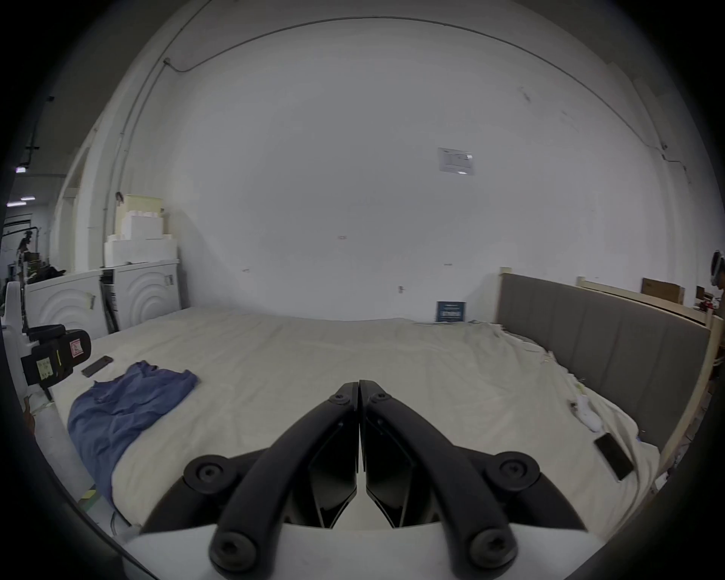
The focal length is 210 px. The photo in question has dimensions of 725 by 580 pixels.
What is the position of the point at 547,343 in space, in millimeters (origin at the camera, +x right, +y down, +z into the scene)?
(715, 206, 611)

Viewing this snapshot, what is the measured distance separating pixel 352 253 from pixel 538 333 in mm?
1015

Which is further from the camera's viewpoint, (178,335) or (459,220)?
(459,220)

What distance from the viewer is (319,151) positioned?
3.645ft

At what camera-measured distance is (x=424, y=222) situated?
44.93 inches

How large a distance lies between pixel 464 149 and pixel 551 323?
1087 mm

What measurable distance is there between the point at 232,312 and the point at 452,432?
51.51 inches

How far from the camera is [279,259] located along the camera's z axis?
48.69 inches

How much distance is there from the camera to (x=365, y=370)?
64.7 centimetres

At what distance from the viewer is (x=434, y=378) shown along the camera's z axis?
1.931ft

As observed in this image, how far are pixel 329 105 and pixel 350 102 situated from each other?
136 mm

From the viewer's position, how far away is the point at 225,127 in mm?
1098

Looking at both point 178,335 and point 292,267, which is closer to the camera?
point 178,335

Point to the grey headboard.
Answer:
(603, 352)

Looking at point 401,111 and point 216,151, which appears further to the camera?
point 216,151

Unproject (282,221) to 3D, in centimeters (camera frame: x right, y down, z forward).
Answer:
(-48.7, -42.0, 119.8)

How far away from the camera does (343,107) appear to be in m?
1.041

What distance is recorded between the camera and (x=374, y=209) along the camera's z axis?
1.151 meters
